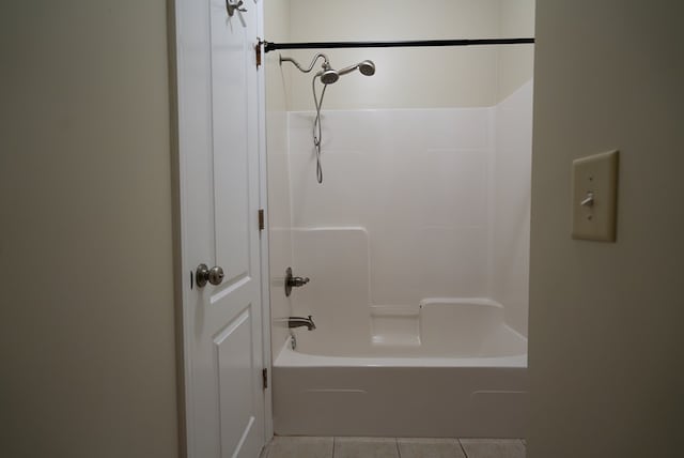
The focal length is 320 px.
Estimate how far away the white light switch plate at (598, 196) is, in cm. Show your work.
Opposite edges: (596, 154), (593, 241)
Physical size ≈ 11.2 cm
Size in pixels = √((596 - 593)² + (241 - 154)²) = 87 px
Distance = focal length · physical size / size in pixels = 320 · 11.2 / 87 = 41.2 cm
